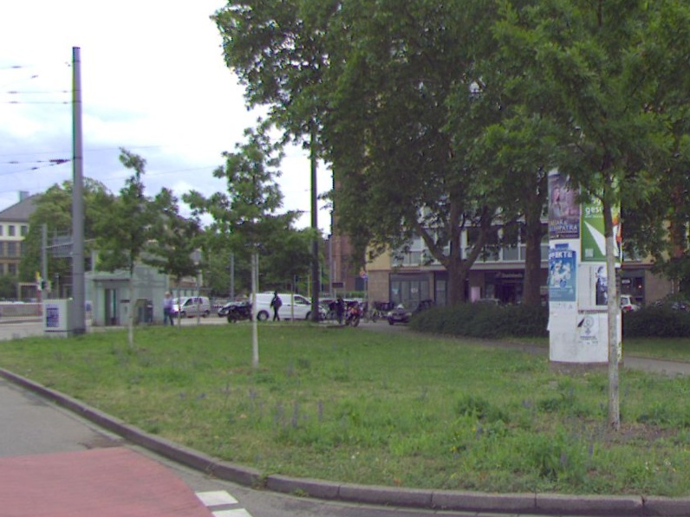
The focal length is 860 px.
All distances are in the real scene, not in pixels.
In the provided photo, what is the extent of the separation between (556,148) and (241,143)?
9137 millimetres

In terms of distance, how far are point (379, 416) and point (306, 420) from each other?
99 centimetres

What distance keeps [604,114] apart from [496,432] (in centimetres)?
329

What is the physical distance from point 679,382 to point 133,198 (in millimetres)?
17207

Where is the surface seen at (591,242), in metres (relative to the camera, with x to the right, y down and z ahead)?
(4.49, -0.28, 15.27)

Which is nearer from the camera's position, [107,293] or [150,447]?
[150,447]

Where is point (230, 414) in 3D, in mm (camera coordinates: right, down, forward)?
(-1376, 1838, 10702)

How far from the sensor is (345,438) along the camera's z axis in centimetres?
856

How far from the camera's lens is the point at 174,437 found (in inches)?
361

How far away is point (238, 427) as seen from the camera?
9539mm

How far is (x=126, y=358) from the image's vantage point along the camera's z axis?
21127mm

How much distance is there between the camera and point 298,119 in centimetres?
3163

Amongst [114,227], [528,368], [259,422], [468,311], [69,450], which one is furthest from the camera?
[468,311]

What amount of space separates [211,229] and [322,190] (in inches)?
1139

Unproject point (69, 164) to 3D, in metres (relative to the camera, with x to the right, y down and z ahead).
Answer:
(-9.72, -3.21, 32.60)

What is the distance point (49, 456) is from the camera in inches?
342

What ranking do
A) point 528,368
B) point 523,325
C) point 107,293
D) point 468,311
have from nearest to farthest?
point 528,368 < point 523,325 < point 468,311 < point 107,293

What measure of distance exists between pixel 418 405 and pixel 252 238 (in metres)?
7.44

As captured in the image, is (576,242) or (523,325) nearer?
(576,242)

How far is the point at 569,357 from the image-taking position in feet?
50.3

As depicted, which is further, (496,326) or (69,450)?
(496,326)

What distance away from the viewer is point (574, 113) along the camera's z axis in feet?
28.5

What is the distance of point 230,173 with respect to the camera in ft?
57.9
